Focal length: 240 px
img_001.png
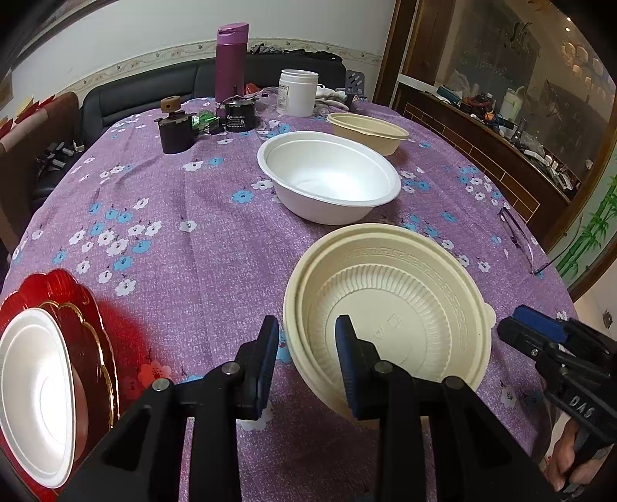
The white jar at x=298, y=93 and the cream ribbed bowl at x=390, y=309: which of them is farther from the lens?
The white jar.
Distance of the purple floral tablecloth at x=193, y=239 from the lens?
Approximately 208mm.
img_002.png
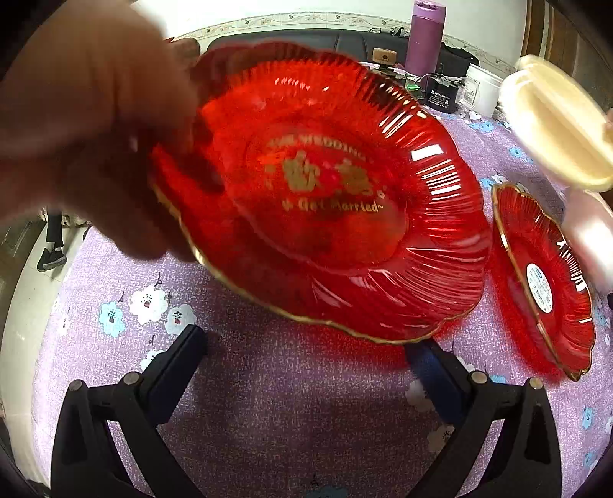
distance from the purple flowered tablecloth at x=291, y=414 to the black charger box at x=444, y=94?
Approximately 459mm.
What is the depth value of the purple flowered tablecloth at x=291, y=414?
Approximately 90mm.
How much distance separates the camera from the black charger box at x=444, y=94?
Approximately 272mm.
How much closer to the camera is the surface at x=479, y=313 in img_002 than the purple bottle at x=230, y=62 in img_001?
213mm.
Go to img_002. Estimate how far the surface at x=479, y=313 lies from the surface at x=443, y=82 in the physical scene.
Approximately 383mm.
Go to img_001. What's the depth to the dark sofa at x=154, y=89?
Approximately 892mm.
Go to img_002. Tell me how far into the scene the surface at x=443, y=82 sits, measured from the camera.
Approximately 263mm.
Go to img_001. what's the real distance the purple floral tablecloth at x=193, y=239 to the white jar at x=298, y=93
Approximately 401mm.
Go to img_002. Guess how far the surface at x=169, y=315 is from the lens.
Approximately 113mm.
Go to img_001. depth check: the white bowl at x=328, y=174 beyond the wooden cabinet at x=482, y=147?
Nope.
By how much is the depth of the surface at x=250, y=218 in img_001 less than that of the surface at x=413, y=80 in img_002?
73mm.
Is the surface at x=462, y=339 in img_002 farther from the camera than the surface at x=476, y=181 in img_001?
Nope.
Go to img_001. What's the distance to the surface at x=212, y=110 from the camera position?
Approximately 448mm.
